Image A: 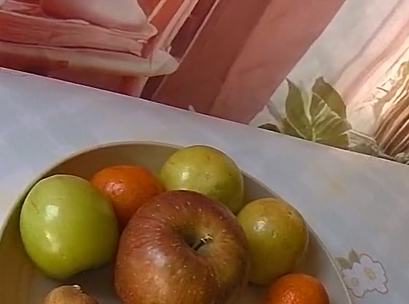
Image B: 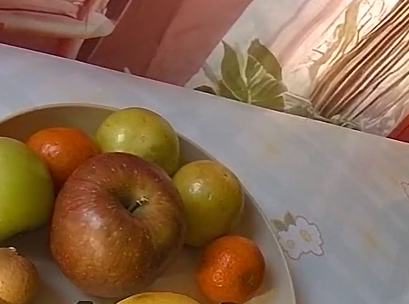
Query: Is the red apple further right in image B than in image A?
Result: No
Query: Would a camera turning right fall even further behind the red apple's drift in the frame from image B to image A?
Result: No
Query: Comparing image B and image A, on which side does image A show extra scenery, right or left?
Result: Left
